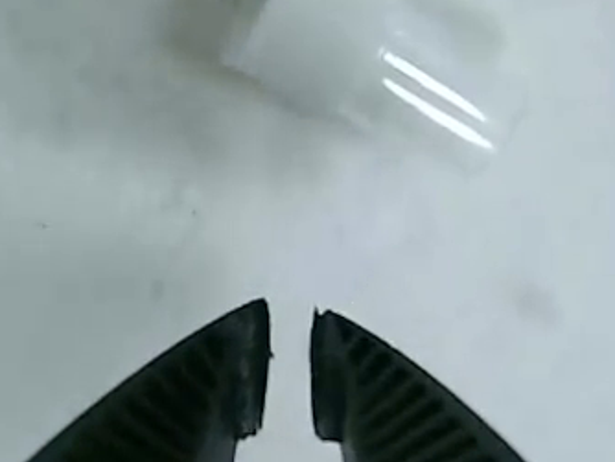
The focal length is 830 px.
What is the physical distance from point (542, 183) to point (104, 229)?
8.1cm

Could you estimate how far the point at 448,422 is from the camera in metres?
0.11

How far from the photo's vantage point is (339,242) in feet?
0.52

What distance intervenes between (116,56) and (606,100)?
0.278 feet

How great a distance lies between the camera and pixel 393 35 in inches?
4.83

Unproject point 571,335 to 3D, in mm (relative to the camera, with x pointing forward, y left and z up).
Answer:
(170, -54, -21)

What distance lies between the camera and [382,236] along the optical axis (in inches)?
6.23

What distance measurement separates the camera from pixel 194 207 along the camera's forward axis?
0.505 feet

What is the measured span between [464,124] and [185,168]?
0.05 meters

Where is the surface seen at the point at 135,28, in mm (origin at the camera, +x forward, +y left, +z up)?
(138, 28, 33)

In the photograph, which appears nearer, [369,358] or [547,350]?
[369,358]

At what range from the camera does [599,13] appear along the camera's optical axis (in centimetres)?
14.0

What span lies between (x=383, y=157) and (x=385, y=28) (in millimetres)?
33

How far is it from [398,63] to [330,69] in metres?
0.01

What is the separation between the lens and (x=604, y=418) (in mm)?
181

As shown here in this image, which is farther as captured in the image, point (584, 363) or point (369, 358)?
point (584, 363)

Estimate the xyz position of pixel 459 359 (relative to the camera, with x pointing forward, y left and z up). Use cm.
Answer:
(17.2, -3.1, -2.6)

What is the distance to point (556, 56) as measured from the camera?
0.14 m

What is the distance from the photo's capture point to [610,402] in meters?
0.18

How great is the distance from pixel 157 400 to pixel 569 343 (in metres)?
0.10
